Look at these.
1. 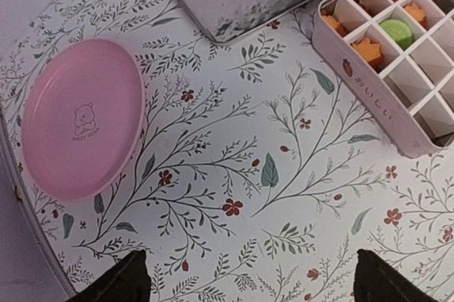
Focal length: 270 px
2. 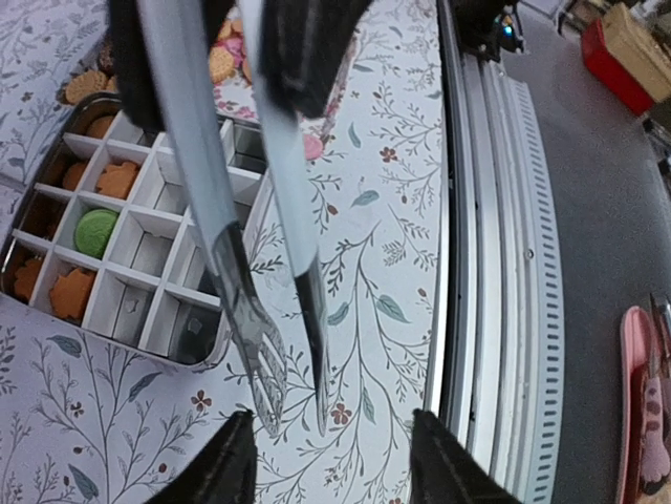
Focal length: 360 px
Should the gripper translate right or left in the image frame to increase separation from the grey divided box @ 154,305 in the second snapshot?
right
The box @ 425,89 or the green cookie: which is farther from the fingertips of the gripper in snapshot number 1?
the green cookie
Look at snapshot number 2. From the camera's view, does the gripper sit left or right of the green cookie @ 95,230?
right
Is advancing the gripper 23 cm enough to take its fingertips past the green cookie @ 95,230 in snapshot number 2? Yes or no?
yes
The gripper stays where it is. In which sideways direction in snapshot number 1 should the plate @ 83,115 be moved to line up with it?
right
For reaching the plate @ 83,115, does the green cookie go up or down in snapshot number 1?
down
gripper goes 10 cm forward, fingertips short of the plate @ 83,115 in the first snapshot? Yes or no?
yes
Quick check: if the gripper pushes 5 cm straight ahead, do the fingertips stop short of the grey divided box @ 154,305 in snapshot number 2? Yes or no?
yes
